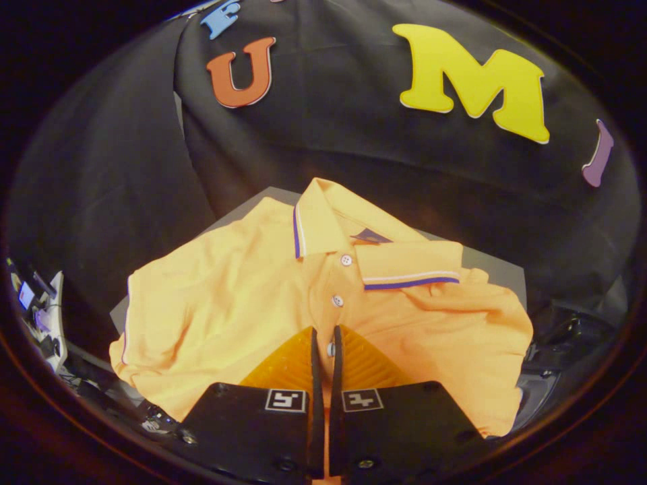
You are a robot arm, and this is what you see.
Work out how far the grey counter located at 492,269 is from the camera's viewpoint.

16.3cm

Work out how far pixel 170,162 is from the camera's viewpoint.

61.3cm

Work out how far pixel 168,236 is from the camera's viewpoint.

74.5cm

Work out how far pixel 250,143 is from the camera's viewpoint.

63.6cm

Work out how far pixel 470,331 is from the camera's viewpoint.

12.0cm

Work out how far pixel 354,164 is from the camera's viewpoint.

55.8cm

